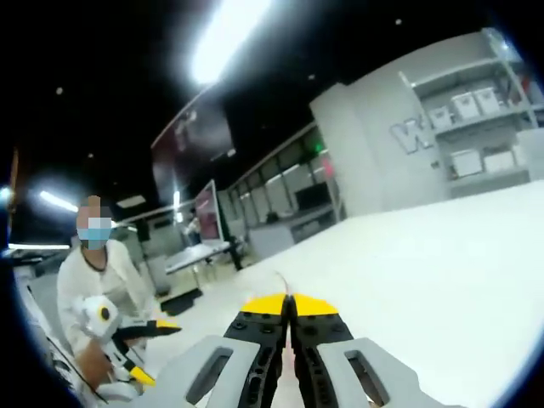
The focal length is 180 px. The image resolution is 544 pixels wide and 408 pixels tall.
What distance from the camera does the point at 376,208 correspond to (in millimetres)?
2476

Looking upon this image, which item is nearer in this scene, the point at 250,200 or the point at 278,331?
the point at 278,331

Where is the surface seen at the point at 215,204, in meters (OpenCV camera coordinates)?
(-0.252, -0.027, 0.635)

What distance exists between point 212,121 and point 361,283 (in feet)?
2.292

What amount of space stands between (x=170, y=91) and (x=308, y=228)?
2.677 m

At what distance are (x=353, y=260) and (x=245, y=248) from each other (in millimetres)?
3090

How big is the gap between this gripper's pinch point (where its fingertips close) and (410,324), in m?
0.201

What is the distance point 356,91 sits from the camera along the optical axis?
2.294 meters

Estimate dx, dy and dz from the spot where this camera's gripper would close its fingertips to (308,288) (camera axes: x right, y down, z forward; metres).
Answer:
(0.050, 0.131, 0.280)

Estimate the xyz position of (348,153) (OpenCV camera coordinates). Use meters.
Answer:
(0.995, -0.900, 2.567)

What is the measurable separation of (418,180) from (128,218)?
5769 mm

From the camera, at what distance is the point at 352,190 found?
2.667m

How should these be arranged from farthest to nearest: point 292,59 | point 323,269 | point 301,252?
point 292,59, point 301,252, point 323,269

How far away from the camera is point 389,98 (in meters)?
1.953

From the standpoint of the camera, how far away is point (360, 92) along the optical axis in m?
2.250

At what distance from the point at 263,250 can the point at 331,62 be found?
3.167 m

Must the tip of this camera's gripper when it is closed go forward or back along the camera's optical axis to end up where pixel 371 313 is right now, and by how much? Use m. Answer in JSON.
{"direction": "forward", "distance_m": 0.110}

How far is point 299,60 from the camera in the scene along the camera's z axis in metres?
1.836

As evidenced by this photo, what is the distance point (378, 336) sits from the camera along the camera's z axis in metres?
0.180

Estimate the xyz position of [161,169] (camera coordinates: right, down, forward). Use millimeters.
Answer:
(-650, -224, 779)

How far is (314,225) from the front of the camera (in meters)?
2.576

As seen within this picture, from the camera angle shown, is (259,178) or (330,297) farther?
(259,178)

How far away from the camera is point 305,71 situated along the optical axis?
208.4cm

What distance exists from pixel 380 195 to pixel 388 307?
2532 mm

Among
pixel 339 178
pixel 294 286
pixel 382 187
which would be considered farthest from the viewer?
pixel 339 178

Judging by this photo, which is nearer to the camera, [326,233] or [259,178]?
[326,233]

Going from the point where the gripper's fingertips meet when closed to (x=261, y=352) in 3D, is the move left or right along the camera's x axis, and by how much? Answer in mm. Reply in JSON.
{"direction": "left", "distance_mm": 19}
